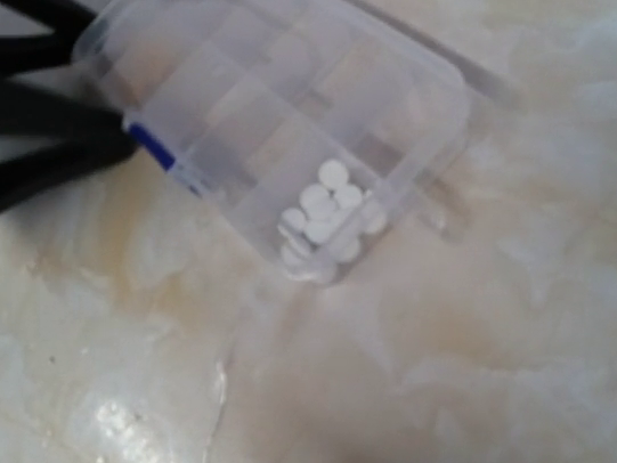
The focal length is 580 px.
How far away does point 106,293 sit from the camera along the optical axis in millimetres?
175

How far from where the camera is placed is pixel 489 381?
5.06 inches

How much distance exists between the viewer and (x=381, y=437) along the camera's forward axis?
0.435ft

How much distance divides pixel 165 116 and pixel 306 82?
0.164 feet

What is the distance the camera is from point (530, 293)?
0.132 m

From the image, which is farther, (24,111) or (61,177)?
(61,177)

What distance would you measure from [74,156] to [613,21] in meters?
0.168

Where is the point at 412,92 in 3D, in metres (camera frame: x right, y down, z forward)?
(0.029, -0.040, 0.162)

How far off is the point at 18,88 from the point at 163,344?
8.1cm

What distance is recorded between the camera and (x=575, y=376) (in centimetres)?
12.2

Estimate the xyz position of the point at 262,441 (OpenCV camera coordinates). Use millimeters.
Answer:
(-12, 53, 142)

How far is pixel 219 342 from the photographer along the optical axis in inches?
6.13

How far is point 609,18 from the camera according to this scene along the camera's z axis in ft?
0.489

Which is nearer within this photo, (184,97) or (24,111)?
(24,111)

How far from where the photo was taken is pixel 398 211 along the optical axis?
0.496 feet

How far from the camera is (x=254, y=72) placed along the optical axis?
0.606 ft

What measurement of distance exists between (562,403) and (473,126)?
0.246 feet

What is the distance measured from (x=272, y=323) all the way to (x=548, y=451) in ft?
0.248

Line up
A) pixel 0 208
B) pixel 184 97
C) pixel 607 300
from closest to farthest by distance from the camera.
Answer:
pixel 607 300
pixel 0 208
pixel 184 97

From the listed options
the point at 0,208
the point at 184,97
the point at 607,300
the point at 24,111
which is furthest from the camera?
the point at 184,97

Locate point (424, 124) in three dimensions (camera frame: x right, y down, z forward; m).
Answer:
(0.032, -0.029, 0.157)

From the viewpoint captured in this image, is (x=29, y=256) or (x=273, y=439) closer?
(x=273, y=439)

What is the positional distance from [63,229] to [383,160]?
11.1 centimetres
